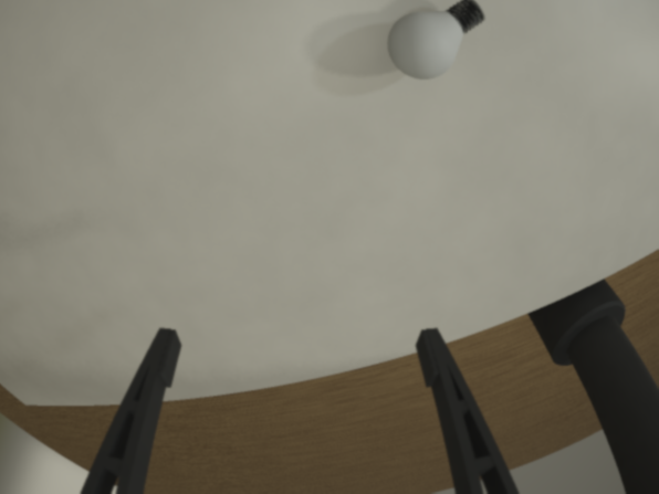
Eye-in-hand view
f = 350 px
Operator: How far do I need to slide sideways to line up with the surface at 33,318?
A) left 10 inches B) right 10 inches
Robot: A) left 10 inches
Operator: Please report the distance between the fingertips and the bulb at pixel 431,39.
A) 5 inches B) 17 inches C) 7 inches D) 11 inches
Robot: A) 5 inches
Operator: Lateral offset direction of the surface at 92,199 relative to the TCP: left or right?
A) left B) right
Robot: A) left
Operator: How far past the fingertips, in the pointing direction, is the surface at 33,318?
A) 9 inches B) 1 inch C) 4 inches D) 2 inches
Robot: C) 4 inches
